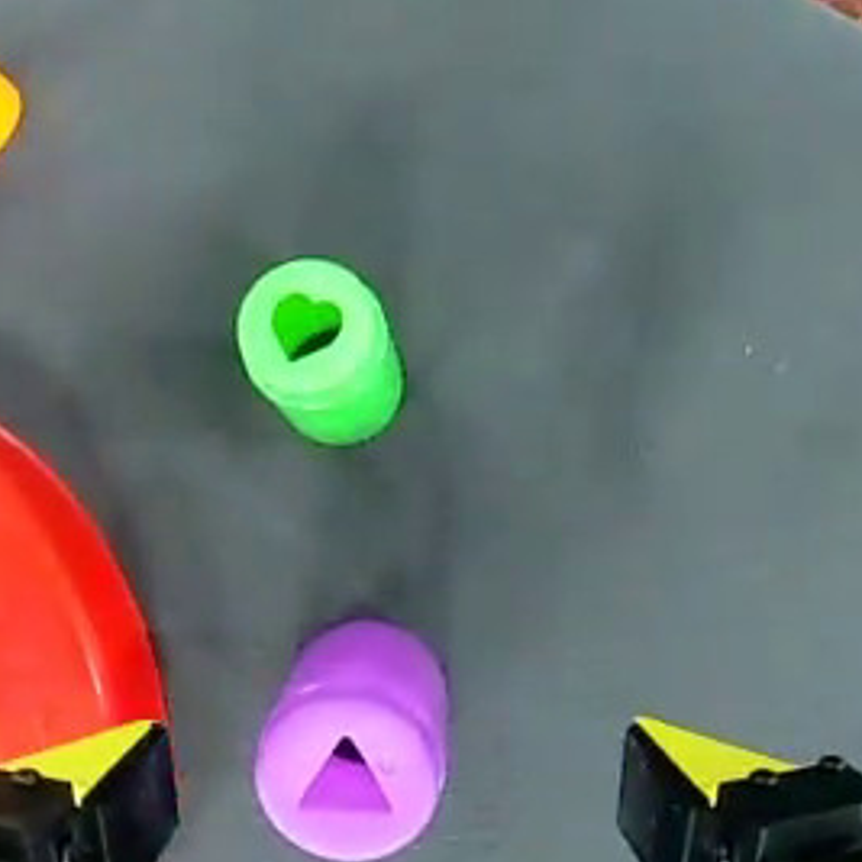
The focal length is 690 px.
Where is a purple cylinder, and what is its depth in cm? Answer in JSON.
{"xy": [353, 731], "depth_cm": 10.6}
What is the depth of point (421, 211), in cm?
15.5
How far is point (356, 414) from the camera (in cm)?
13.3
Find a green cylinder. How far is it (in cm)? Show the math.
Position in the image: (311, 321)
Edge pixels: (273, 401), (376, 298)
Size in the image = sqrt((376 - 273)^2 + (401 - 298)^2) = 146 px
Physical size ≈ 2.4 cm
Distance from the camera = focal length * physical size / size in the image = 690 * 2.4 / 146 = 11.3 cm
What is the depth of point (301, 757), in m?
0.105
